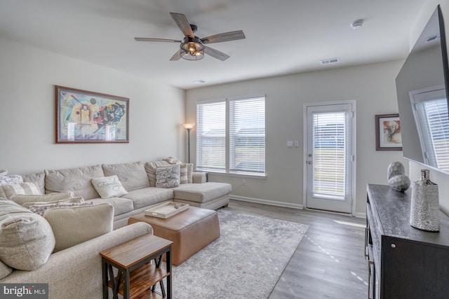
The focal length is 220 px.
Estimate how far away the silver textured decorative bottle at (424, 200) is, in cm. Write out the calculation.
Edges: (424, 168), (424, 230)
Actual size ≈ 33.5 cm
Size in the image = 230 - 168 = 62 px
Distance from the camera = focal length · actual size / size in the image = 220 · 33.5 / 62 = 118.9 cm
